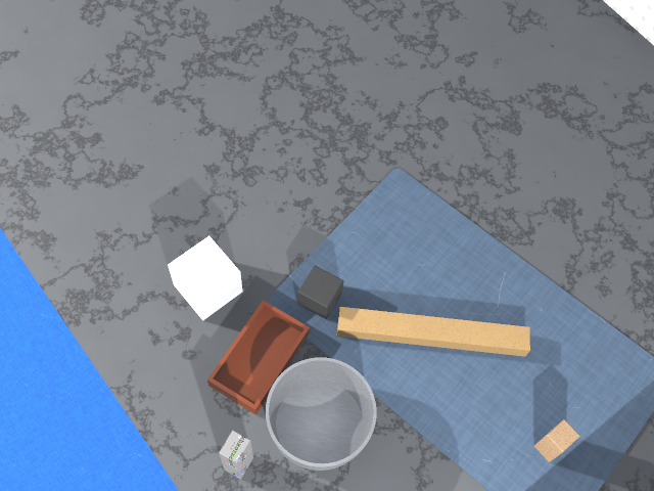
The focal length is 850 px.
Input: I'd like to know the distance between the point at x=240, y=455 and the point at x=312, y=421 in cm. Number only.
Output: 12.3
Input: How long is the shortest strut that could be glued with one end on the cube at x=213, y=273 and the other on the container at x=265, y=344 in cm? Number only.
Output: 3.2
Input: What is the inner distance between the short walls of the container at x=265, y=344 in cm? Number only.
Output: 10.2
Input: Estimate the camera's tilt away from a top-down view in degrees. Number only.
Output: 26
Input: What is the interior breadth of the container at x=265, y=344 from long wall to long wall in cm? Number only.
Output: 5.4
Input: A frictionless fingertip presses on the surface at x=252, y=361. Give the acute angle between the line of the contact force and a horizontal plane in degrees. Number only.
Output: 90
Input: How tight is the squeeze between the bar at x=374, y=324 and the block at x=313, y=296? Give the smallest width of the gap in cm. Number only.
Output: 0.9
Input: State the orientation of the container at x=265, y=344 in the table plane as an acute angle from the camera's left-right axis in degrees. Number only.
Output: 59
